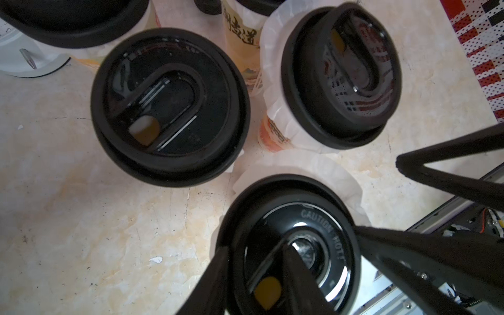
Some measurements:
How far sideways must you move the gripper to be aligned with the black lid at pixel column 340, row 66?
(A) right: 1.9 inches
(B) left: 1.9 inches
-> A
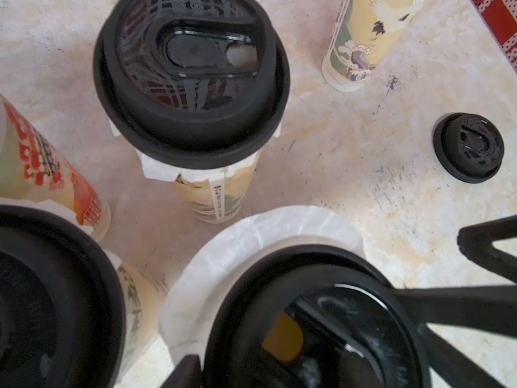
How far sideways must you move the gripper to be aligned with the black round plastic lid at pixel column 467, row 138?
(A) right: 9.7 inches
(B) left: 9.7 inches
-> A
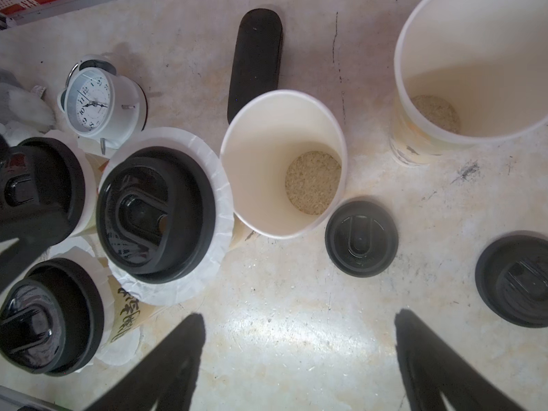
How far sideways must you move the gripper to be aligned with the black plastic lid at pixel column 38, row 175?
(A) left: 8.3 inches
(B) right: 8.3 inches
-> A
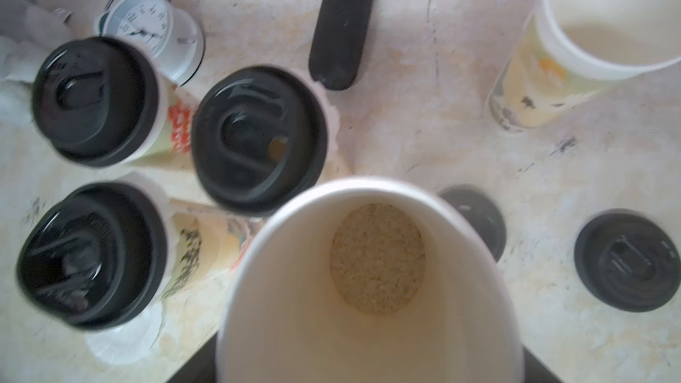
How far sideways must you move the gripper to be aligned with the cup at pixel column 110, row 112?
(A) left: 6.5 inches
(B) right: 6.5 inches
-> A
